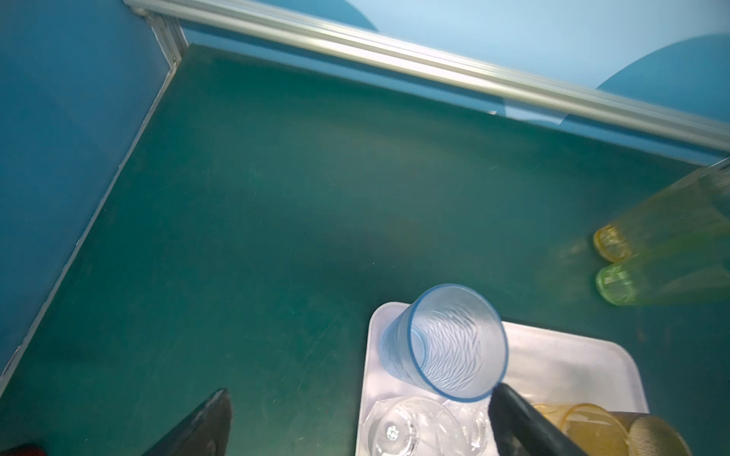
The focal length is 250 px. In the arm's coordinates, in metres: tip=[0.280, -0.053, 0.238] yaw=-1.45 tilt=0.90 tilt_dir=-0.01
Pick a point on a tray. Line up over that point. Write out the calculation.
Tray: at (561, 368)
Where the gripper would land: (325, 384)
Offset right in the picture ~ 0.320 m
Offset up in the picture ~ 0.017 m
Picture right, in the arm's axes = (cos(yaw), sin(yaw)) = (cos(-1.45), sin(-1.45)) = (0.121, -0.993)
Picture up, in the arm's axes = (-sin(yaw), cos(yaw)) = (0.993, 0.121)
Move = offset right * picture right + offset up * picture up = 0.320 * (0.121, -0.993) + 0.017 * (0.993, 0.121) = (0.056, -0.316) m
New position = tip + move = (0.280, -0.053) + (0.056, -0.316) = (0.336, -0.369) m
Distance to move = sqrt(0.056**2 + (-0.316)**2) = 0.321 m
Lined up already (within 0.02 m)? 0.321 >= 0.02, so no
